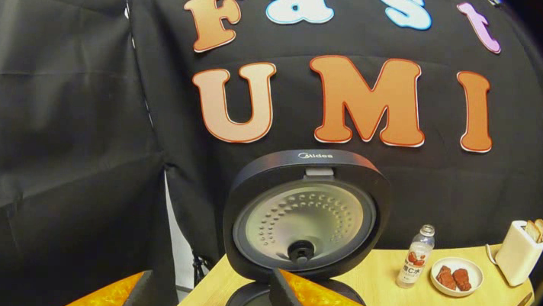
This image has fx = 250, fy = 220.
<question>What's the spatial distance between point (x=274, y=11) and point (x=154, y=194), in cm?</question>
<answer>I'd say 101 centimeters.</answer>
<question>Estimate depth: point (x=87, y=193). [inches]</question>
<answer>That's 23 inches.</answer>
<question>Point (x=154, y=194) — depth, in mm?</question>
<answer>It's about 980 millimeters away.</answer>
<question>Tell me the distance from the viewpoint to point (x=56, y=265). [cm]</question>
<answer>The camera is 43 centimeters from point (x=56, y=265).</answer>
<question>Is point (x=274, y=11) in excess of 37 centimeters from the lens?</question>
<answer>yes</answer>
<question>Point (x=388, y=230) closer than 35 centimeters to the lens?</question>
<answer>no</answer>
